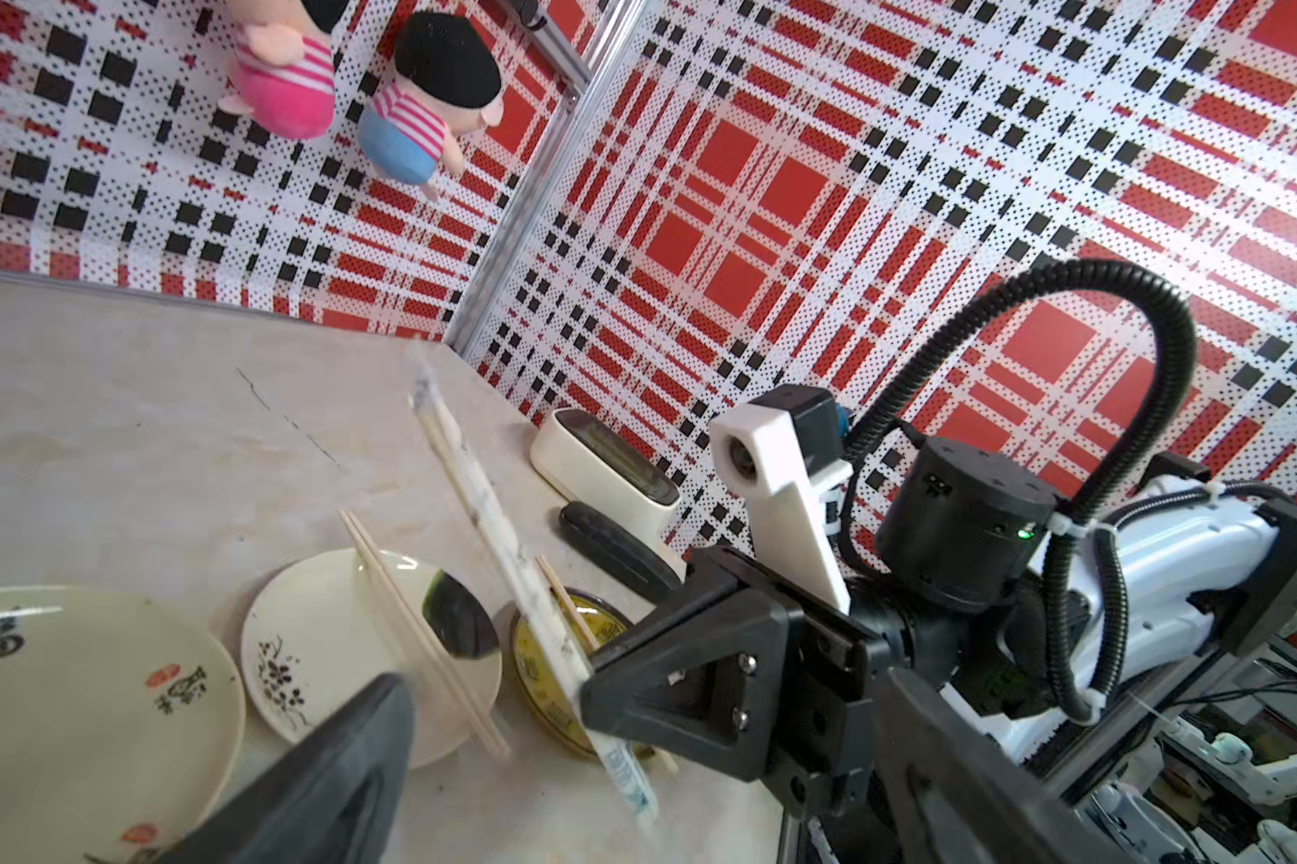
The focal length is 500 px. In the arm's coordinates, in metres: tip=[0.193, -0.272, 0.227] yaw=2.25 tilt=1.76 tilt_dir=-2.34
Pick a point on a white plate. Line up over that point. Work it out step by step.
White plate: pixel (83, 699)
Where the gripper would land: below the picture
Gap right in the picture ≈ -0.160 m
Gap up in the picture ≈ 0.101 m
Picture right, in the arm's axes = (cos(yaw), sin(yaw)) = (cos(2.25), sin(2.25)) = (-0.628, 0.778)
Picture up, in the arm's axes = (-sin(yaw), cos(yaw)) = (-0.778, -0.628)
Move = gap right × picture right + gap up × picture up = -0.160 × (-0.628, 0.778) + 0.101 × (-0.778, -0.628) = (0.022, -0.188) m
Target = tip + move = (0.193, -0.272) + (0.022, -0.188) = (0.215, -0.460) m
Distance to move = √(0.022² + (-0.188)²) = 0.189 m
Already lined up (within 0.02 m)? 0.189 ≥ 0.02, so no
